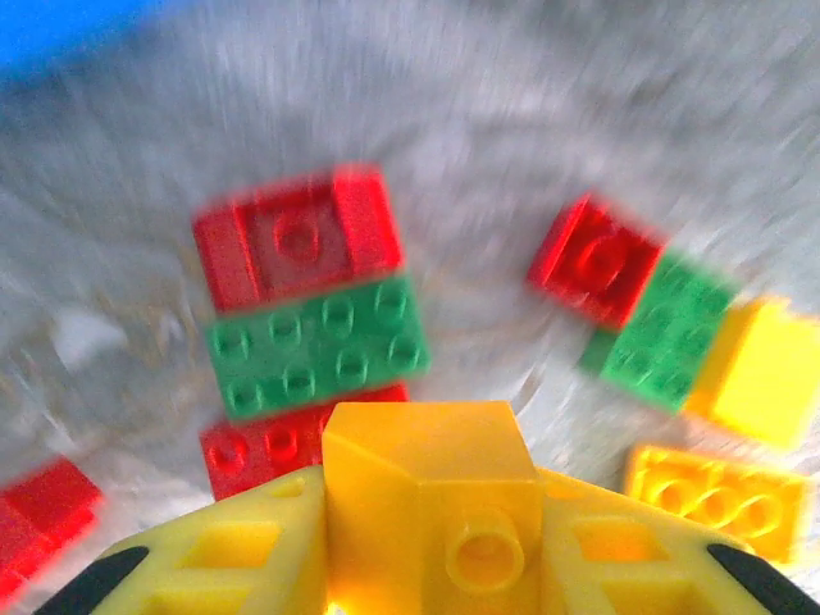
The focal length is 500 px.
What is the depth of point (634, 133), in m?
0.18
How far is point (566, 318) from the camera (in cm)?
18.2
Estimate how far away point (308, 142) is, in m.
0.17
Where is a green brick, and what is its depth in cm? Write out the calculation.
Location: (326, 346)
Edges: (216, 374), (419, 323)
Span in pixels = √((419 − 216)² + (374 − 323)²) = 209 px
Real span ≈ 6.2 cm
Distance from the camera = focal length × real span ÷ span in pixels = 500 × 6.2 ÷ 209 = 14.8 cm
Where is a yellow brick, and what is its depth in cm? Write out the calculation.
Location: (759, 378)
Edges: (739, 433), (788, 314)
Span in pixels = √((788 − 739)² + (433 − 314)²) = 129 px
Real span ≈ 4.1 cm
Distance from the camera = focal length × real span ÷ span in pixels = 500 × 4.1 ÷ 129 = 15.9 cm
